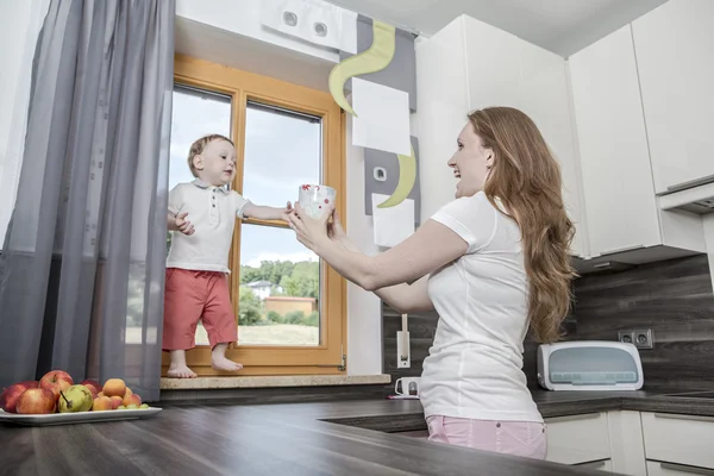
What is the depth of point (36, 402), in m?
1.097
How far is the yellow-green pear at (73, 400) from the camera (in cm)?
113.4
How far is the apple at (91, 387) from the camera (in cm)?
127.1
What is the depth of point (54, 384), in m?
1.188
